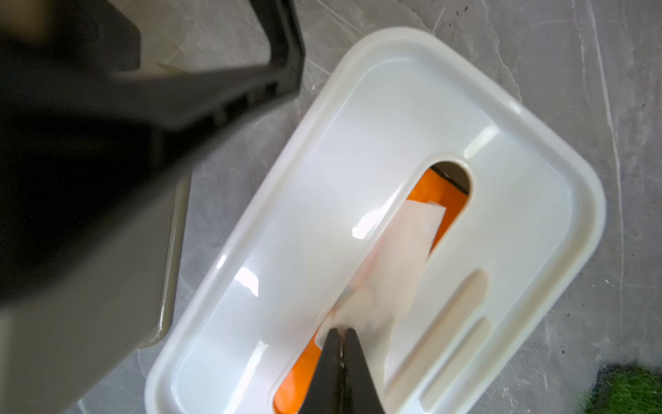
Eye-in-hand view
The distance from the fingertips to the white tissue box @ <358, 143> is 7.7 centimeters.
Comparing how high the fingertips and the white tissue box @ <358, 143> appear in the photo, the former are lower.
